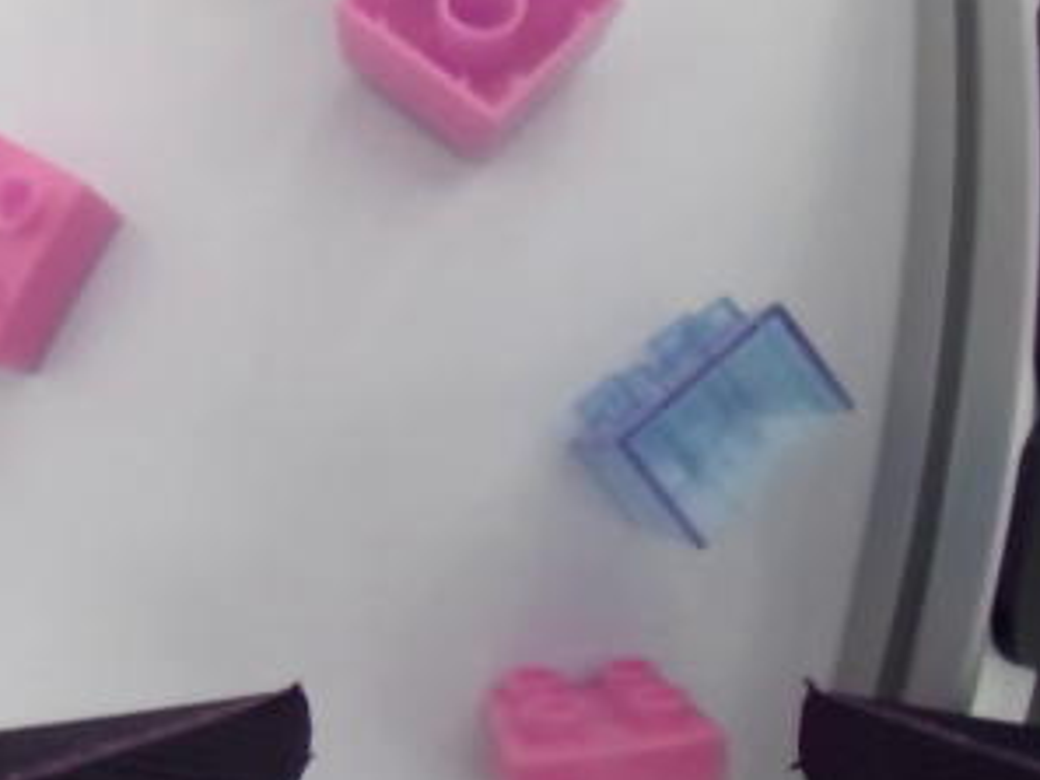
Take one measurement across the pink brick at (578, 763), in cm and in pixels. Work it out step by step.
Real size ≈ 3.1 cm
Edges: (496, 776), (721, 741)
Size in the image = √((721 - 496)² + (776 - 741)²) = 228 px
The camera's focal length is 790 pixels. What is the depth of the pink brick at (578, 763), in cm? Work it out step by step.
Distance from the camera = focal length · real size / size in the image = 790 · 3.1 / 228 = 10.7 cm
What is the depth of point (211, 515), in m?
0.122
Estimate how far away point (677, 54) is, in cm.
13.0
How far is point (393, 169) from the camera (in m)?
0.123
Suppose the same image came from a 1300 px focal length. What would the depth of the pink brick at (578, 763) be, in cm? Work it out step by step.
Distance from the camera = focal length · real size / size in the image = 1300 · 3.1 / 228 = 17.7 cm
